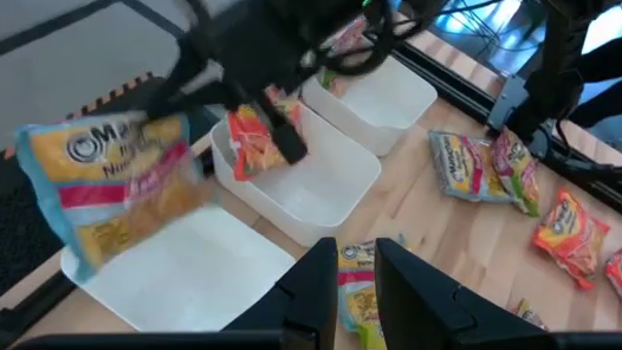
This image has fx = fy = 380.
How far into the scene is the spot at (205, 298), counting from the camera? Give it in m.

0.430 m

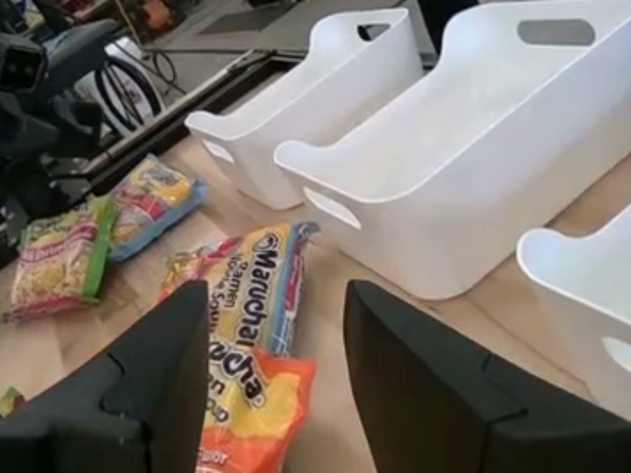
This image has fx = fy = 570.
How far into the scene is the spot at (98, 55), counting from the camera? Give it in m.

1.094 m

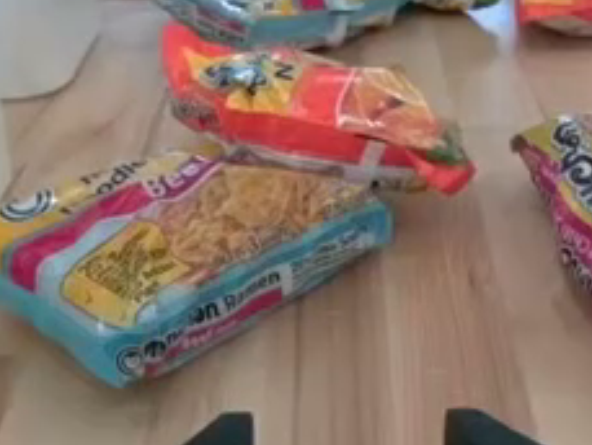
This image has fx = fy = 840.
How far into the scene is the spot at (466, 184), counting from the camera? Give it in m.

0.350 m

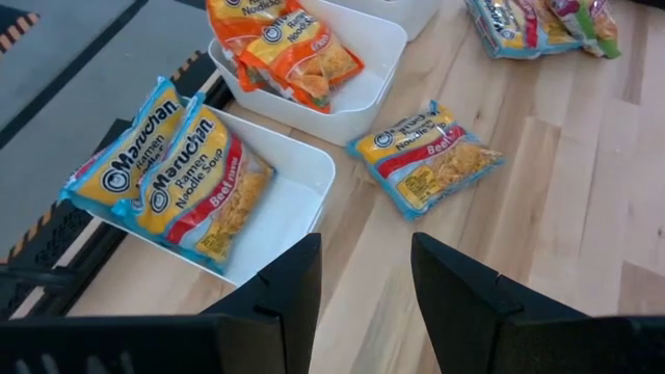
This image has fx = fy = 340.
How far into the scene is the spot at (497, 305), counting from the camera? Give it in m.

0.061 m

